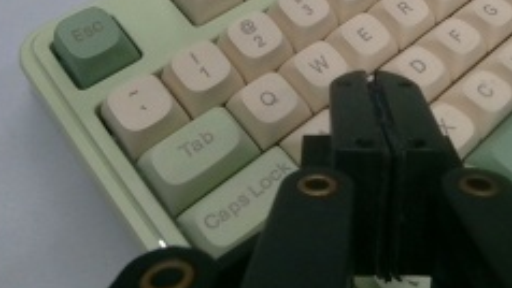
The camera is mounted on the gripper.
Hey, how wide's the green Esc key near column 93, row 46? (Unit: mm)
19 millimetres
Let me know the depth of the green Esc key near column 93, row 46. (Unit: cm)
13 centimetres
